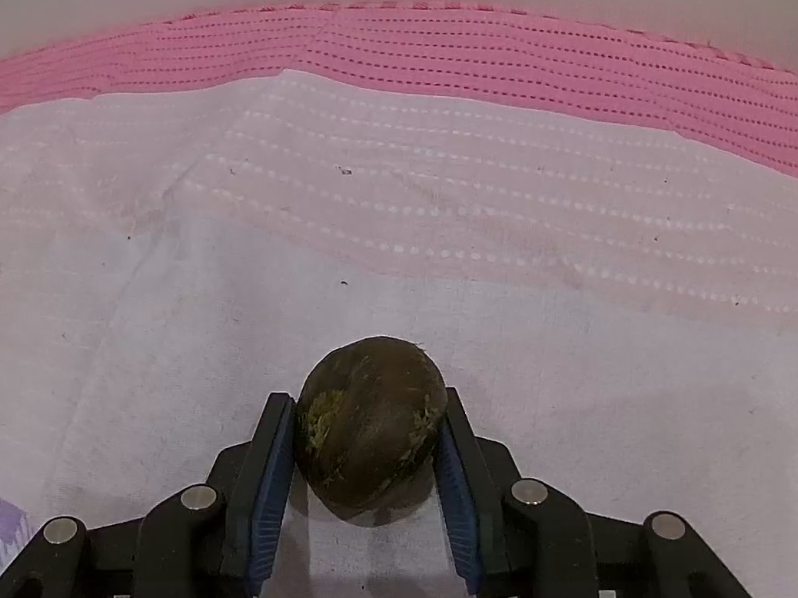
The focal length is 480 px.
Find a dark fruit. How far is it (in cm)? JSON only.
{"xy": [371, 429], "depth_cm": 9.6}
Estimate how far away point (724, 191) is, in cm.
18.5
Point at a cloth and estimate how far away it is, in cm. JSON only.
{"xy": [443, 225], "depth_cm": 17.4}
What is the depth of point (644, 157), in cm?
20.0
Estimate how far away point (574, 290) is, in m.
0.152
